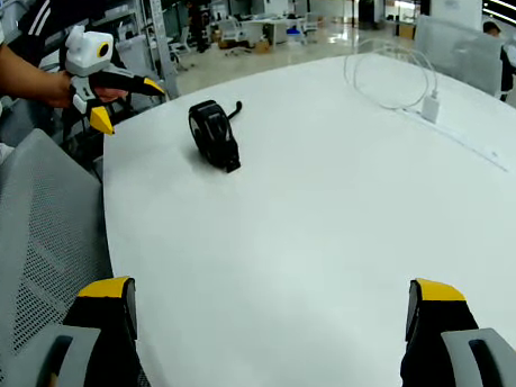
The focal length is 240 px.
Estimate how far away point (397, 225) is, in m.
0.233
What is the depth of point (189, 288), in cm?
19.4
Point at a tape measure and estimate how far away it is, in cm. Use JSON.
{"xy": [210, 129], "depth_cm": 32.0}
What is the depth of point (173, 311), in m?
0.174
